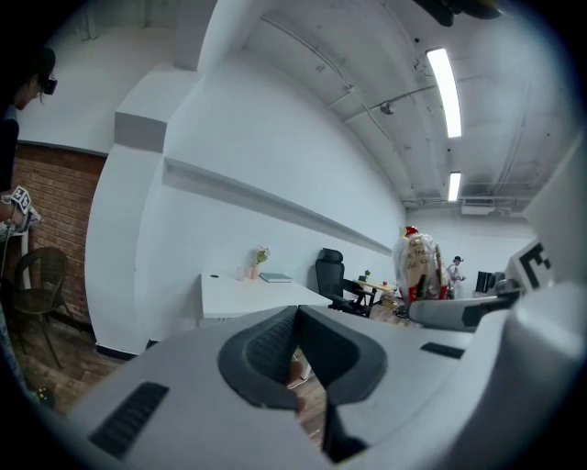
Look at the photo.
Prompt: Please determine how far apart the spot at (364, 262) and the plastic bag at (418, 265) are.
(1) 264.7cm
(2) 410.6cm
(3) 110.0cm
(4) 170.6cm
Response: 1

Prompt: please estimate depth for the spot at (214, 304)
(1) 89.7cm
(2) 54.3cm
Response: 2

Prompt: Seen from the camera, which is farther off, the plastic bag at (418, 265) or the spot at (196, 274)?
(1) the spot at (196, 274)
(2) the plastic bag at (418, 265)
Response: 1

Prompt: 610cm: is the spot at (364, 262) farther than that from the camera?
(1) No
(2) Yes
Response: 1

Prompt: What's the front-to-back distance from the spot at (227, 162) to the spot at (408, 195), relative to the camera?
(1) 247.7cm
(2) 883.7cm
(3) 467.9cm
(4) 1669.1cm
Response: 1

